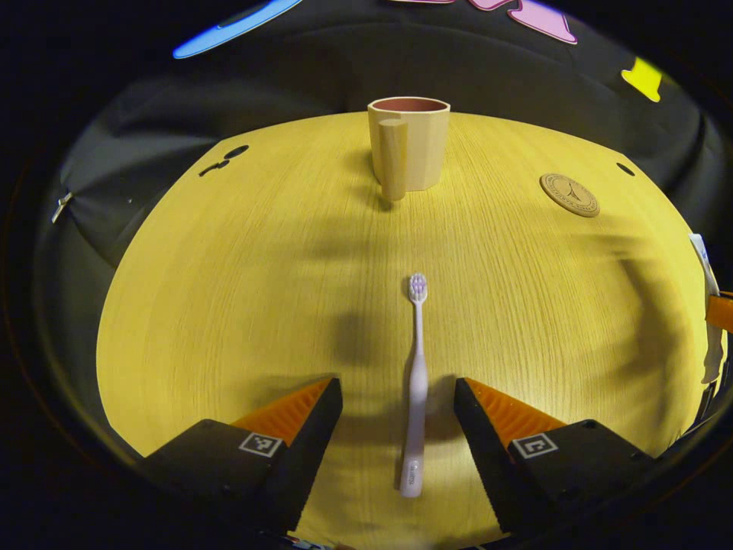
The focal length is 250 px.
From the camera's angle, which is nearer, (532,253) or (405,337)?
(405,337)

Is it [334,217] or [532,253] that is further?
[334,217]

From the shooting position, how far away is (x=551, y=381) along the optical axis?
121 mm

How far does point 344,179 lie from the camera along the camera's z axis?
0.261 metres

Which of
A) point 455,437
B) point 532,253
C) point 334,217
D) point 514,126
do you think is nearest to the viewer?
point 455,437

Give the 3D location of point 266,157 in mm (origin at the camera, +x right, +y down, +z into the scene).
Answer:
(-167, -212, 329)

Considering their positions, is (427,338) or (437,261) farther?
(437,261)

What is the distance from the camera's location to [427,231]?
205 millimetres

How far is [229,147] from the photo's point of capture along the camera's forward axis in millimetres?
402

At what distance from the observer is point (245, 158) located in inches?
13.57

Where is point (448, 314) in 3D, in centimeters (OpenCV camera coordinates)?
(5.7, 3.1, 16.2)

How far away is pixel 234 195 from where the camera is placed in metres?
0.279

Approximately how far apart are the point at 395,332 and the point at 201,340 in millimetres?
169

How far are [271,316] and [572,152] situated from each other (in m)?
0.572

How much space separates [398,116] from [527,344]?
0.227m

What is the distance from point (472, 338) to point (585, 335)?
0.105 m

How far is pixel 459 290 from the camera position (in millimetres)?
171

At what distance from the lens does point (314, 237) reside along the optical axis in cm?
21.6

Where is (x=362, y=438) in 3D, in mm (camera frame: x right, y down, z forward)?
(-7, 117, 122)

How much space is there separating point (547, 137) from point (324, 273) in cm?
52.4

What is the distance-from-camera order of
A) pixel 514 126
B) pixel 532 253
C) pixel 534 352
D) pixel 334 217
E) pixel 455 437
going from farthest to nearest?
pixel 514 126, pixel 334 217, pixel 532 253, pixel 534 352, pixel 455 437

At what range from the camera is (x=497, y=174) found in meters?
0.247

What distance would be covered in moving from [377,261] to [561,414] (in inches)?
7.88
